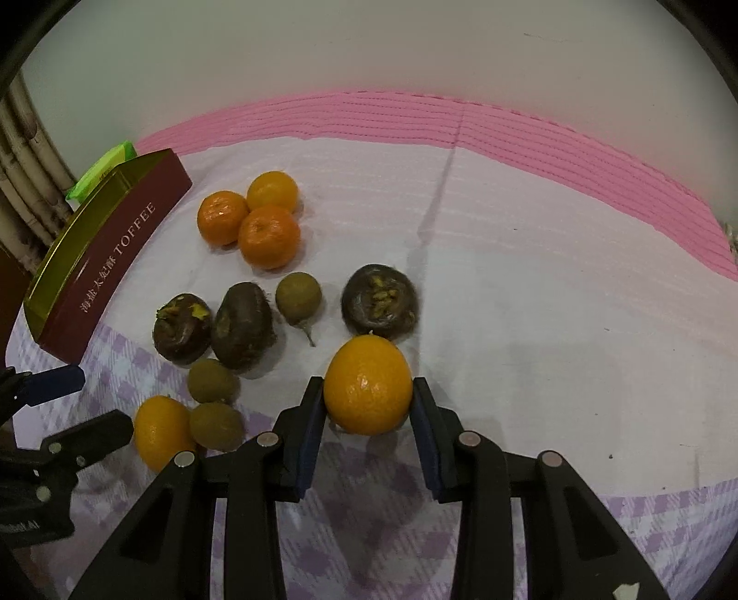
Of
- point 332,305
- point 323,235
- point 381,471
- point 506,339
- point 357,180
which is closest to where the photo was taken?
point 381,471

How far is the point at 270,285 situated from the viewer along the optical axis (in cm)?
18.2

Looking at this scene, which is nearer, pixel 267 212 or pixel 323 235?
pixel 267 212

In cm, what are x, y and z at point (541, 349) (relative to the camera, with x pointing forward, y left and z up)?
(14.6, -10.1, -2.0)

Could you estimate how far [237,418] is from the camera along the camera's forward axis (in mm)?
131

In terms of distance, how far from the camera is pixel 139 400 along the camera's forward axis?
146 millimetres

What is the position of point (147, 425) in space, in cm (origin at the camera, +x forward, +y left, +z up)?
(10.5, 11.3, -5.7)

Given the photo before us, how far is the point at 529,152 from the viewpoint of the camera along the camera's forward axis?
0.800ft

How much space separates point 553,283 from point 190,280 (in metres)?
0.267

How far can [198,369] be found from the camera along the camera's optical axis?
13.4cm

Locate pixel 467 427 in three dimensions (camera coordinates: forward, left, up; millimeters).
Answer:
(130, -49, -57)

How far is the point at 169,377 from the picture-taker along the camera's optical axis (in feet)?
0.504

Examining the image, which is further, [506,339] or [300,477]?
[506,339]

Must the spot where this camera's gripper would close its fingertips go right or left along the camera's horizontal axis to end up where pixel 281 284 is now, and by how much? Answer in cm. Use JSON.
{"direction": "left", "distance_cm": 5.0}

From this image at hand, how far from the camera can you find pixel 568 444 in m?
0.118

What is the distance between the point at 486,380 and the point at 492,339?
0.024 m

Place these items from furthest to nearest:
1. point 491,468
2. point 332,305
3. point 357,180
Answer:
1. point 357,180
2. point 332,305
3. point 491,468

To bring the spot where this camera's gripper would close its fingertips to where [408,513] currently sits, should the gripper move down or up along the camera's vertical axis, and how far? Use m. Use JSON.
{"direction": "down", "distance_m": 0.055}

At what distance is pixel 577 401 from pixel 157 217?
39.6 centimetres

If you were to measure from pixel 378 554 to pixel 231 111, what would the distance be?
613mm

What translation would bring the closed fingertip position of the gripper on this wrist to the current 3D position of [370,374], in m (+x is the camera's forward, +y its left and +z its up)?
(-0.025, 0.001, 0.014)

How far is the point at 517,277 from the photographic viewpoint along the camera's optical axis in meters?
0.169

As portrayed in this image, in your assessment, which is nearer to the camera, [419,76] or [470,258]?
[470,258]

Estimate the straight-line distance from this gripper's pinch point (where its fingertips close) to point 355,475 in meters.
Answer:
0.041

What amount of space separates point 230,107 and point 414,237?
0.489 meters

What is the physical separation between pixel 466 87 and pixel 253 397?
44.1cm

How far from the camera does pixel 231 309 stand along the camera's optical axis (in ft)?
0.444
